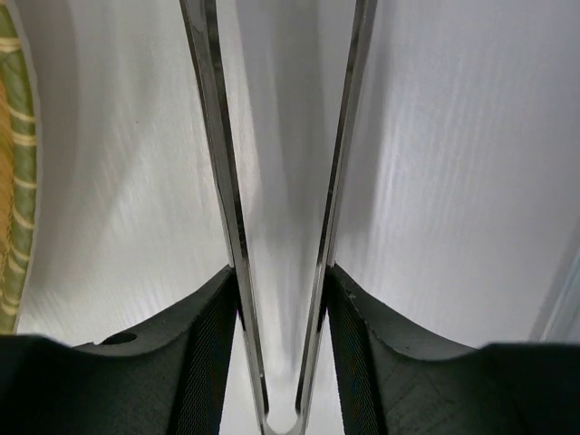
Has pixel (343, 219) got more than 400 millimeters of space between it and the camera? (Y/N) N
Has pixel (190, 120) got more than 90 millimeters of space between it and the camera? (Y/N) Y
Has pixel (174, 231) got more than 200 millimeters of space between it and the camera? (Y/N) N
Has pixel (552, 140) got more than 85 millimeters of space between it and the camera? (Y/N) Y
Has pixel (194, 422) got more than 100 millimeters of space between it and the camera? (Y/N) N
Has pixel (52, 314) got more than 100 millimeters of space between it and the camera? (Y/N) Y
